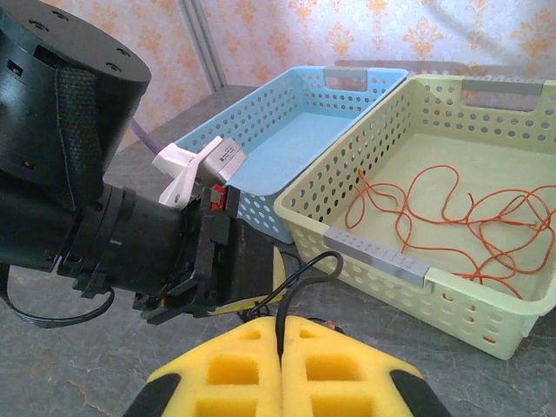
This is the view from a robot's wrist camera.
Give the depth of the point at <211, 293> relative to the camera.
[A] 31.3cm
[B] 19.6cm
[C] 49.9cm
B
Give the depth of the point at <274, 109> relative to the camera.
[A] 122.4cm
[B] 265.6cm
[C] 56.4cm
C
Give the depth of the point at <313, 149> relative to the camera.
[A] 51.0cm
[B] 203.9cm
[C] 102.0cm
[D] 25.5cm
A
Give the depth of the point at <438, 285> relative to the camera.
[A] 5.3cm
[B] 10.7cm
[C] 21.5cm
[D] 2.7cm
C
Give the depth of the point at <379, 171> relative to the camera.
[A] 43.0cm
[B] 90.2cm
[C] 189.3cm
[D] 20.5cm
A
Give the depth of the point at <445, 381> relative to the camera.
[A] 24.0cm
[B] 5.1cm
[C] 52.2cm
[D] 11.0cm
A
